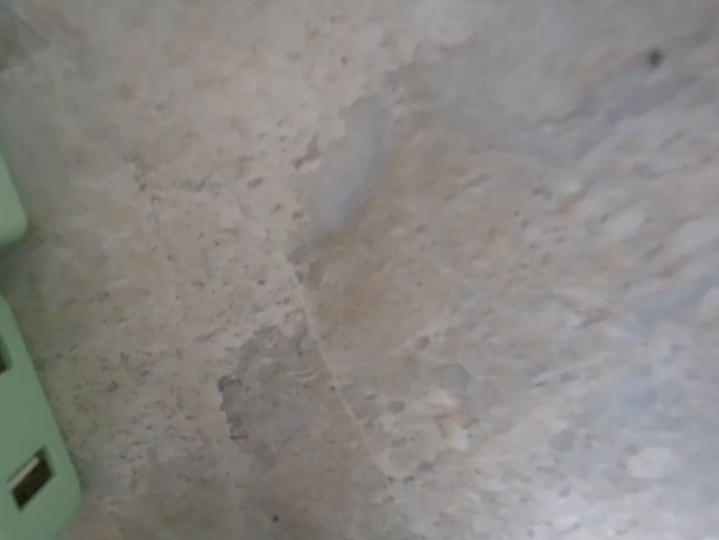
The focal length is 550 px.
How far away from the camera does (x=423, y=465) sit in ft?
0.277

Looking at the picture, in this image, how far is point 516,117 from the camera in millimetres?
79

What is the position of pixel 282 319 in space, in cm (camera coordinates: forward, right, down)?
(8.0, -1.2, 0.7)

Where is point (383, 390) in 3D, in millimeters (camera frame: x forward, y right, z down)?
(83, 3, 17)

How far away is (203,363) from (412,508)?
0.038 metres

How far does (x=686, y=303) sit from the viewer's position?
83mm

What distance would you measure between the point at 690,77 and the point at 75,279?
3.26 inches

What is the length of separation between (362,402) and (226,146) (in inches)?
1.57

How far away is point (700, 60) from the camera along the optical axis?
7.9cm

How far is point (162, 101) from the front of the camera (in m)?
0.076

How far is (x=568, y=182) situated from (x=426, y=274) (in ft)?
0.064

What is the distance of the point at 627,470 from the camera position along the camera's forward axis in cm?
8.6

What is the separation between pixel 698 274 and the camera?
0.272 ft

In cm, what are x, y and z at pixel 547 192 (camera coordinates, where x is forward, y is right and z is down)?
(8.0, 2.2, -0.8)

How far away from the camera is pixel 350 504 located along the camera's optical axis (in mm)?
85

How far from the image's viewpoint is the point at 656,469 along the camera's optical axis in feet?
0.283

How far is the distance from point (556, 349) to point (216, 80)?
58 millimetres

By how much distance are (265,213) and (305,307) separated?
0.014 m
